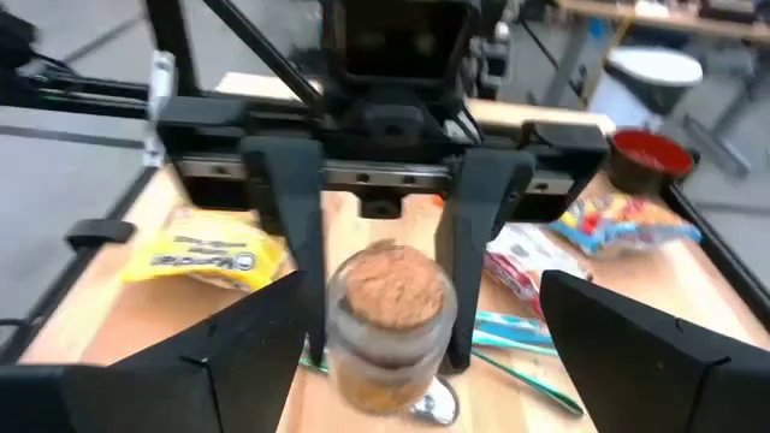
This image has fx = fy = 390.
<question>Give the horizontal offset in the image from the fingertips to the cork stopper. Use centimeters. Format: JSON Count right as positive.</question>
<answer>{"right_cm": -0.8}</answer>
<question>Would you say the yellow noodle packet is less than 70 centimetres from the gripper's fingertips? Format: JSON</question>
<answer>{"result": true}</answer>
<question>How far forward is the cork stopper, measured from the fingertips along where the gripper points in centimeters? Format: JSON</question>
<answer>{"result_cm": 1.0}</answer>
